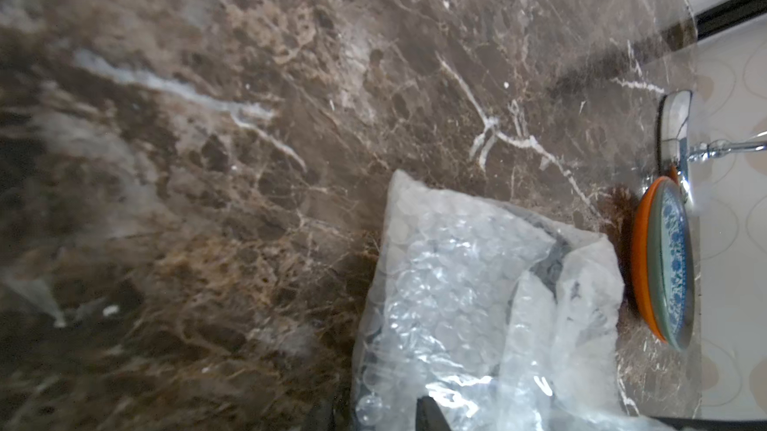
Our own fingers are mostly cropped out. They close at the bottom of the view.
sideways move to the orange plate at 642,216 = Right 237 mm
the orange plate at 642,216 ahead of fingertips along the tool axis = 178 mm
